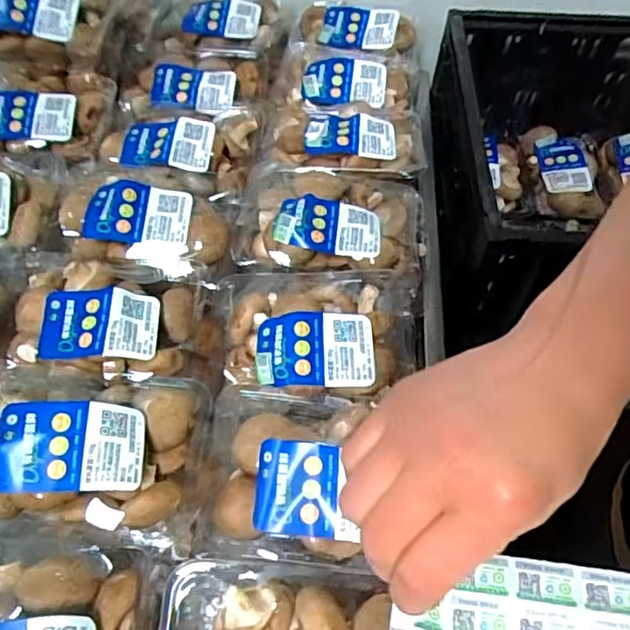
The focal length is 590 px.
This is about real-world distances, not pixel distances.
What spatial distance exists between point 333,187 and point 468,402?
0.366m

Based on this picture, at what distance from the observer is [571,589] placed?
0.272 m

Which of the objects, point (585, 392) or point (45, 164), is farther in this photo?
point (45, 164)

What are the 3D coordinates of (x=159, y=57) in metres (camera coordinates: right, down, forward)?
(-0.182, -0.302, 0.684)

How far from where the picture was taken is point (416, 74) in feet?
2.518

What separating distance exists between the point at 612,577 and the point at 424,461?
0.391 feet

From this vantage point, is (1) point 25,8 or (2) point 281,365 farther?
(1) point 25,8

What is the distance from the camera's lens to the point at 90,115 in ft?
2.078

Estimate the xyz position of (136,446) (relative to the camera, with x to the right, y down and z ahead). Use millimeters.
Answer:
(-124, 91, 413)

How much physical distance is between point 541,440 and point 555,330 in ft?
0.210

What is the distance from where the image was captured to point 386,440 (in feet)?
0.823

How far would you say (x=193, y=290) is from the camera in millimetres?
539

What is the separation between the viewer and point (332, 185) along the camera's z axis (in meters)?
0.570

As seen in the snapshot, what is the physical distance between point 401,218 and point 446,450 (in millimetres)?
389

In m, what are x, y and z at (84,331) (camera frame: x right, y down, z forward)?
(-0.184, 0.013, 0.470)

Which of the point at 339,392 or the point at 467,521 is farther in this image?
the point at 339,392

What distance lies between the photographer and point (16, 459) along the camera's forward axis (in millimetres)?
396

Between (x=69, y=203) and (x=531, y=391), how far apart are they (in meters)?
0.470

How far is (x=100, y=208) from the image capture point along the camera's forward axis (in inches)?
21.09

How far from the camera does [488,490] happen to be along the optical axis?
0.215 metres

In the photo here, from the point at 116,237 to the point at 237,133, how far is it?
193 mm

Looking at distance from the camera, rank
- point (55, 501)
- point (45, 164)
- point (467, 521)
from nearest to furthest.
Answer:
point (467, 521) → point (55, 501) → point (45, 164)

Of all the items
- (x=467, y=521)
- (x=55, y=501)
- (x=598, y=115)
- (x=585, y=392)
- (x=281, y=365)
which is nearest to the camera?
(x=467, y=521)
